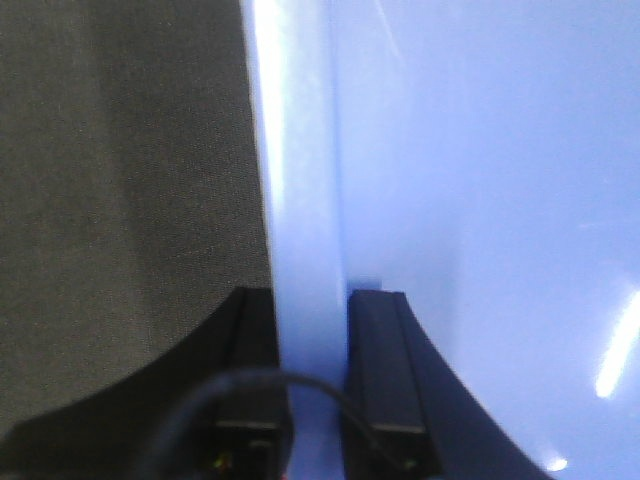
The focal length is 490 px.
What's the camera-distance offset of pixel (132, 179) beyond the blue tray at pixel (480, 200)? Reply in plain English. Answer: The range offset of pixel (132, 179) beyond the blue tray at pixel (480, 200) is 16.1 cm.
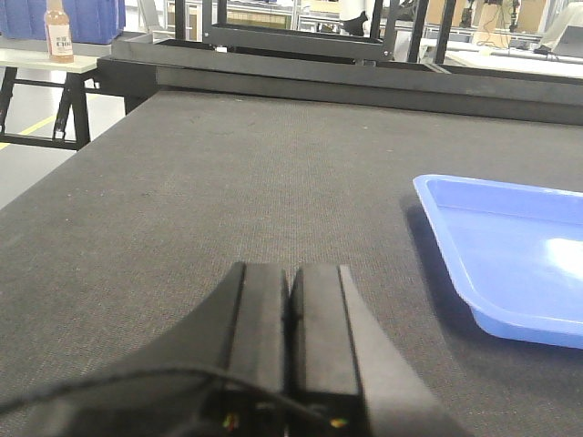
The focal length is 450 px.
What's the camera-distance offset of the bottle at pixel (57, 30) beyond pixel (191, 77)? Reply in plain English. Answer: The range offset of the bottle at pixel (57, 30) beyond pixel (191, 77) is 20.0 cm.
